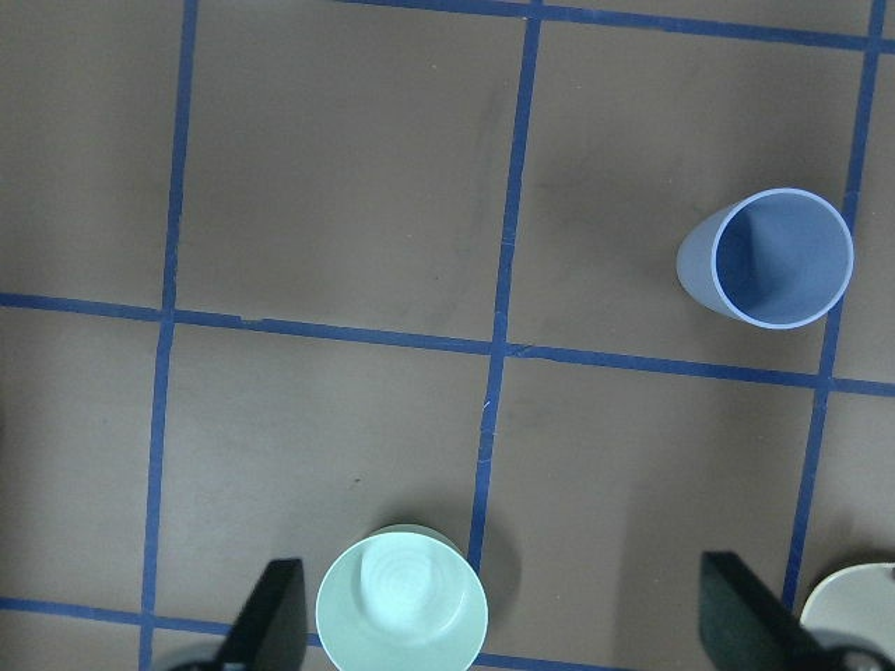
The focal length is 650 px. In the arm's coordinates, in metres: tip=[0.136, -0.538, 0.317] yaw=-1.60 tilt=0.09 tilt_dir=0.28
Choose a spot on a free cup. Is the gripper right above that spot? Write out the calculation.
Free cup: pixel (769, 262)
Going straight down, the gripper lands at: (480, 402)
Error right in the image ≈ 0.197 m
Error up in the image ≈ 0.096 m
Image right, in the arm's axes = (cos(yaw), sin(yaw)) = (cos(-1.60), sin(-1.60)) = (-0.029, -1.000)
Image up, in the arm's axes = (-sin(yaw), cos(yaw)) = (1.000, -0.029)
Move = error right × image right + error up × image up = 0.197 × (-0.029, -1.000) + 0.096 × (1.000, -0.029) = (0.090, -0.200) m
Target = tip + move = (0.136, -0.538) + (0.090, -0.200) = (0.226, -0.738) m
Distance to move = √(0.090² + (-0.200)²) = 0.219 m
Lined up (within 0.02 m)? 0.219 ≥ 0.02, so no
